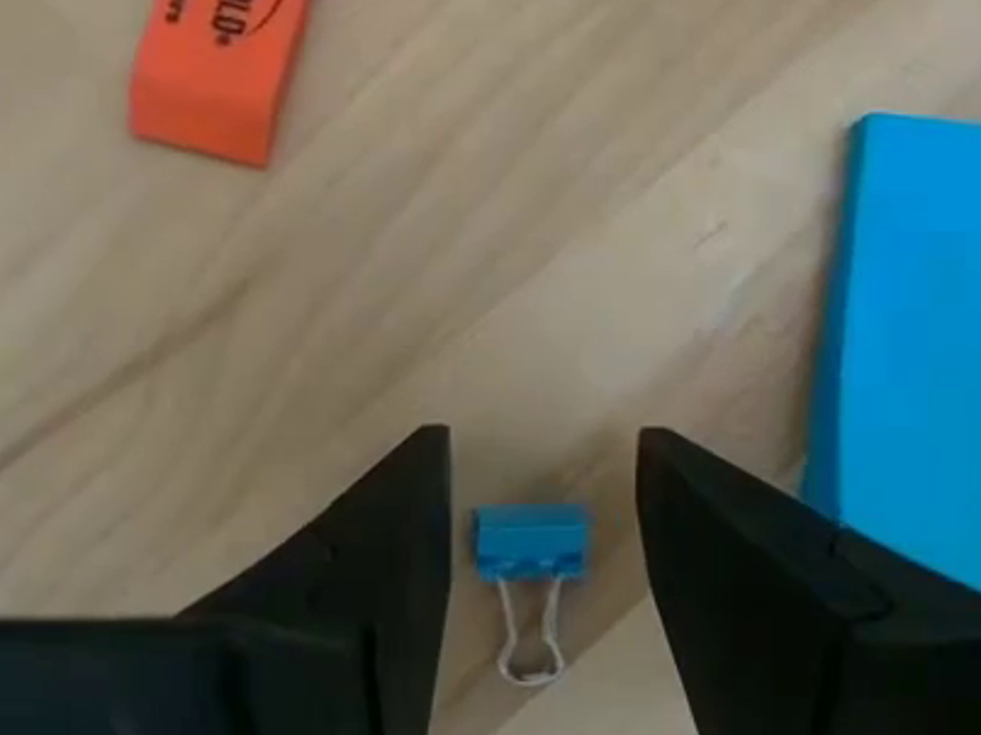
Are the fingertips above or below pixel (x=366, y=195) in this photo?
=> below
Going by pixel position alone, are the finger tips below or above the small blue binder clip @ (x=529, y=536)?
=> above
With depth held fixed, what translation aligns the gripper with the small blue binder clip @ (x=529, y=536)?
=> 2 mm to the left, 6 mm down
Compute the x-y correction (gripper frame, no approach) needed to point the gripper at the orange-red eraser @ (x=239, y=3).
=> 41 mm to the left, 59 mm up
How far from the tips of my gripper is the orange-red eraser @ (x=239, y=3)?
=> 74 mm
